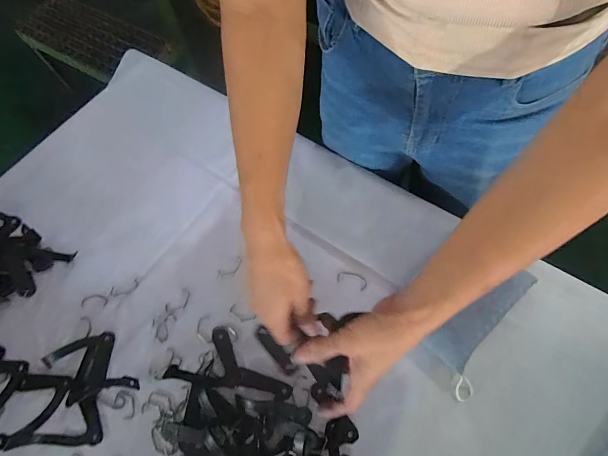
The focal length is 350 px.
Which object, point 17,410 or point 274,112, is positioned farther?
point 17,410

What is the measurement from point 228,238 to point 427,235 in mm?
289

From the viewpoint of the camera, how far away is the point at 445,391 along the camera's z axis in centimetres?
41.8

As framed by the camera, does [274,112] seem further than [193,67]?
No

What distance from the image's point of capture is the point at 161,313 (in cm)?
48.2

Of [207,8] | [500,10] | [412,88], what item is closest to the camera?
[500,10]

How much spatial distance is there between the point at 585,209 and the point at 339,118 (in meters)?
0.328

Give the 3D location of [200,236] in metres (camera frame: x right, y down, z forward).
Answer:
(-0.155, 0.013, 0.530)

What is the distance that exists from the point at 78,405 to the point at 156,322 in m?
0.125

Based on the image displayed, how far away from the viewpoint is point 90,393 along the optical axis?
436 millimetres

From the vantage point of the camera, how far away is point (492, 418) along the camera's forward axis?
1.333 ft

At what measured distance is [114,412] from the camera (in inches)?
16.98

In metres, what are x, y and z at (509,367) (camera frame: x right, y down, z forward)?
(0.247, 0.168, 0.425)

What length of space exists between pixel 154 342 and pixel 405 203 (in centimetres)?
40.4

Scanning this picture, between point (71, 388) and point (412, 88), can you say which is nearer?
point (412, 88)

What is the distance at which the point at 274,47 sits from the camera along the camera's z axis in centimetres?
30.5

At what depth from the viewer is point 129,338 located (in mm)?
470

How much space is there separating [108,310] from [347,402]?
34.9cm

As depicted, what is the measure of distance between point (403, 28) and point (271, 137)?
0.162 metres

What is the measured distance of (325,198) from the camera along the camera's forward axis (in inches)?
20.72

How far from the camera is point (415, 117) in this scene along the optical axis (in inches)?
15.85

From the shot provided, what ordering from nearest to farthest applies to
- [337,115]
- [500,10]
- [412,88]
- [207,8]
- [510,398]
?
1. [500,10]
2. [412,88]
3. [510,398]
4. [337,115]
5. [207,8]

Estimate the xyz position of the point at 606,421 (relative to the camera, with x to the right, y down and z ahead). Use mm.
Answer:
(333, 213, 388)
